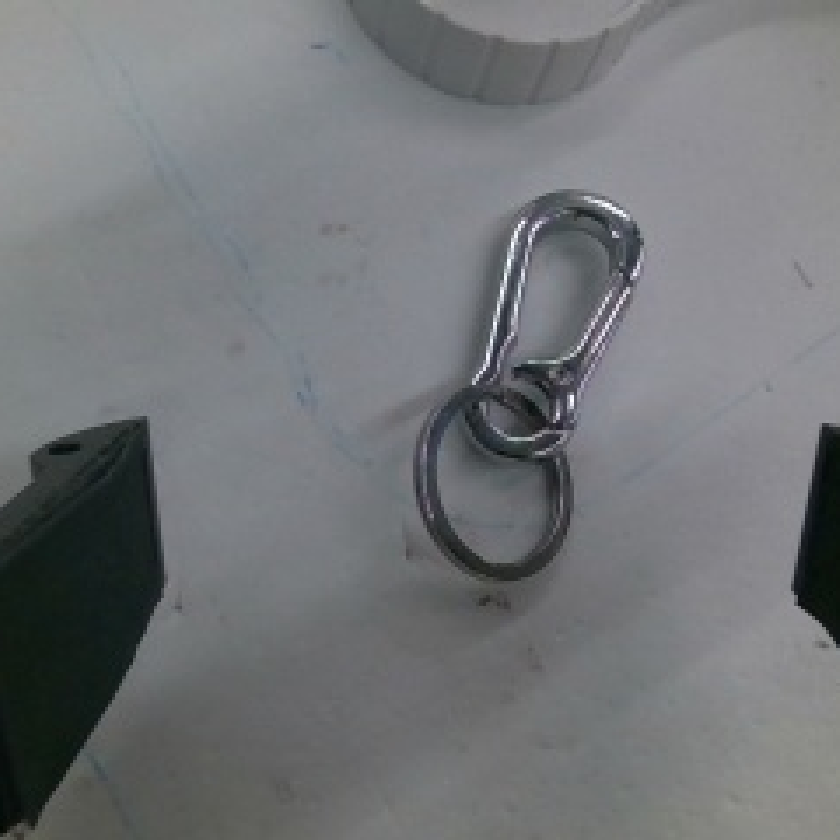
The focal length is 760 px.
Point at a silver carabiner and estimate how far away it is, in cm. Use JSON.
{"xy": [579, 211], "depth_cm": 13.6}
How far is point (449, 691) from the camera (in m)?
0.12
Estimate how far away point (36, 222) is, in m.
0.12
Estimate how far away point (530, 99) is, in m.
0.14
